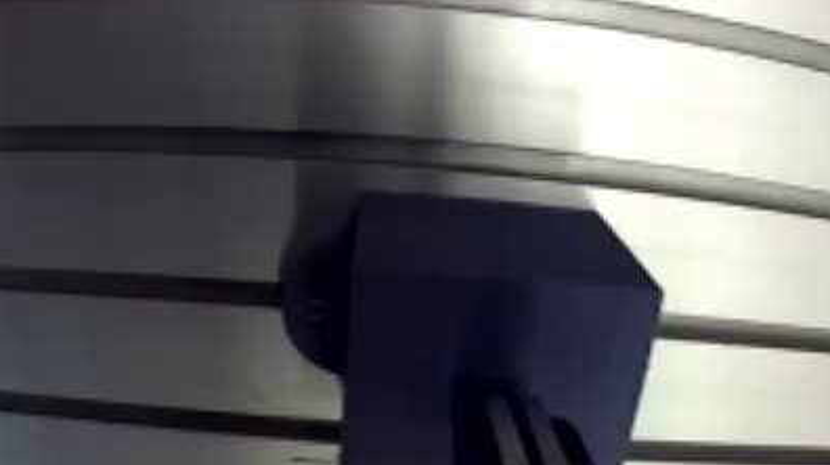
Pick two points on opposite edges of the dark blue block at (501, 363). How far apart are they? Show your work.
True size ≈ 7.3 cm
Endpoints: (350, 354), (644, 373)
Size in the image = √((644 − 350)² + (373 − 354)²) = 295 px
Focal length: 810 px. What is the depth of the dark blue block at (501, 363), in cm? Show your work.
Depth = focal length × true size ÷ size in the image = 810 × 7.3 ÷ 295 = 20.0 cm
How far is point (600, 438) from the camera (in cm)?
19.8
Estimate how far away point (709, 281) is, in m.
0.253
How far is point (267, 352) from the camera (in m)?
0.269
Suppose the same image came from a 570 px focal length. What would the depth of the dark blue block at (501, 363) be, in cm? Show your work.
Depth = focal length × true size ÷ size in the image = 570 × 7.3 ÷ 295 = 14.1 cm
